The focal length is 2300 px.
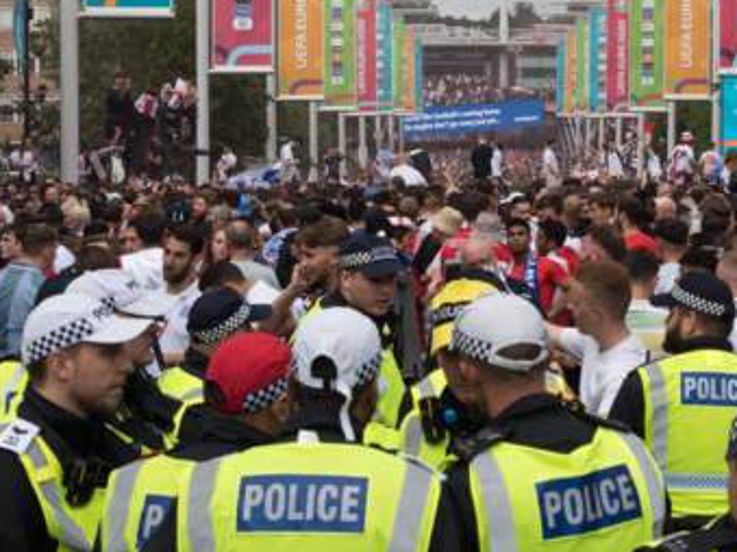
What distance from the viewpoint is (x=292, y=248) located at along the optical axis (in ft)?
48.1

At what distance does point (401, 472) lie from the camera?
461 cm

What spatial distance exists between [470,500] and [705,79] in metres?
42.2

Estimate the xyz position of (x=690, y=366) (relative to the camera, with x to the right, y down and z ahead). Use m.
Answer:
(1.03, 0.29, 7.31)

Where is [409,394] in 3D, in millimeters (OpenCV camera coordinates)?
(138, 395, 7663)

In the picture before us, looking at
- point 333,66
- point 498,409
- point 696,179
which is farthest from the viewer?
point 333,66

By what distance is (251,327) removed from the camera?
8397 millimetres

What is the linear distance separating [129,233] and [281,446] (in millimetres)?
10362

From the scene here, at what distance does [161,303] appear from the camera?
640 cm

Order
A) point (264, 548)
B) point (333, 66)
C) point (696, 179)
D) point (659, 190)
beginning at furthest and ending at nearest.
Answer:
point (333, 66) → point (696, 179) → point (659, 190) → point (264, 548)

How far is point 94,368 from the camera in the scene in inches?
218

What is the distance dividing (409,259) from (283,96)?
27.1 metres

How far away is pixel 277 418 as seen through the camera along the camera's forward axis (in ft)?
16.8

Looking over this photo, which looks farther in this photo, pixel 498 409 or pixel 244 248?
pixel 244 248

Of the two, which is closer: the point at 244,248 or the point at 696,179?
the point at 244,248

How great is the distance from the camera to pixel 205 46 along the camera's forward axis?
37.2 metres

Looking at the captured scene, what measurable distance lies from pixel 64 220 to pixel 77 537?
12958 millimetres

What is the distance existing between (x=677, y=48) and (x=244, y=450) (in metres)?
42.9

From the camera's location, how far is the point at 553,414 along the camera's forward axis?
5.37 meters

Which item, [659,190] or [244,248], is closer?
[244,248]

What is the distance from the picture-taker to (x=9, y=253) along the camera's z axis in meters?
13.9

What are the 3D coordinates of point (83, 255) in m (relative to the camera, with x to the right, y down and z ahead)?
(-1.44, -0.10, 11.77)

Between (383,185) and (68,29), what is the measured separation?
5077 millimetres
